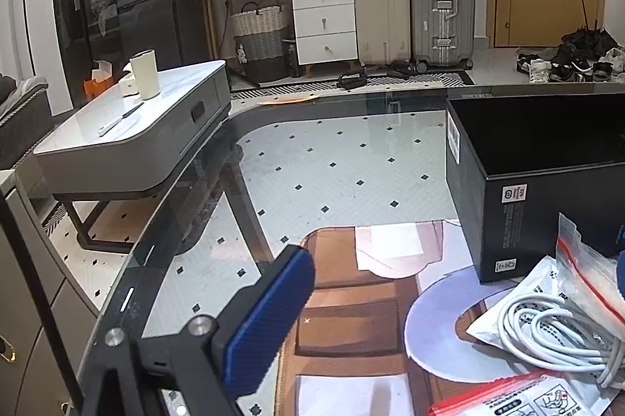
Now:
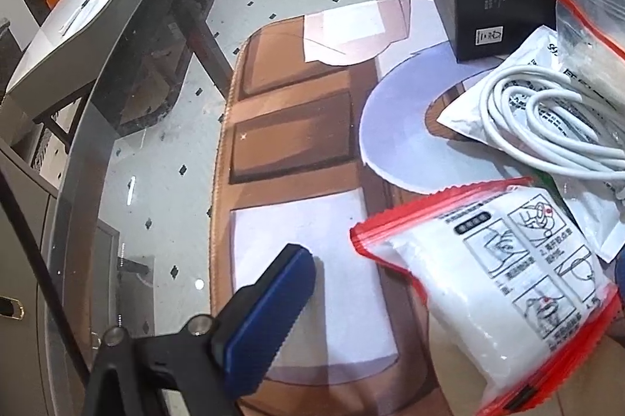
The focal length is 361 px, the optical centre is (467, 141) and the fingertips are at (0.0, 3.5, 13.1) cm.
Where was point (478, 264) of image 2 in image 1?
out of view
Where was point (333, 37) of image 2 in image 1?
[381, 251]
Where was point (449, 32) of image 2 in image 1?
[474, 259]
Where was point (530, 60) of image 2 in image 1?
[536, 286]
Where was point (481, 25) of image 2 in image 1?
[499, 258]
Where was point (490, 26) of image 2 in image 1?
[507, 259]
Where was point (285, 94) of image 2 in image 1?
[343, 294]
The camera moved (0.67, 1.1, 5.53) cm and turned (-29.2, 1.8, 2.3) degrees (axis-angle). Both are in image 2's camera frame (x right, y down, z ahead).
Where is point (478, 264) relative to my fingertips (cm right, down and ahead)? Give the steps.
Same point in image 1: out of view, so can't triangulate
Depth: about 9.0 cm
Right of the camera = (x - centre x) * depth / focal length = (478 - 467) * 9.0 / 361 = 0.3 cm
Down from the camera = (y - centre y) * depth / focal length = (264 - 141) * 9.0 / 361 = 3.1 cm
Offset = (right, down, depth) - fingertips = (0.3, 3.1, 9.0) - (0.0, 3.5, 13.1) = (0.3, -0.4, -4.1) cm
Would the fingertips close on that exact spot? maybe
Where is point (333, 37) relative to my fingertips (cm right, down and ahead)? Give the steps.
Same point in image 1: (381, 251)
Lens distortion: too large to triangulate
Depth: about 16.8 cm
Right of the camera: about -6.7 cm
Down from the camera: about -5.3 cm
Offset = (right, down, depth) - fingertips = (-6.7, -5.3, 16.8) - (0.0, 3.5, 13.1) = (-6.7, -8.8, 3.7) cm
Would the fingertips close on that exact spot? no
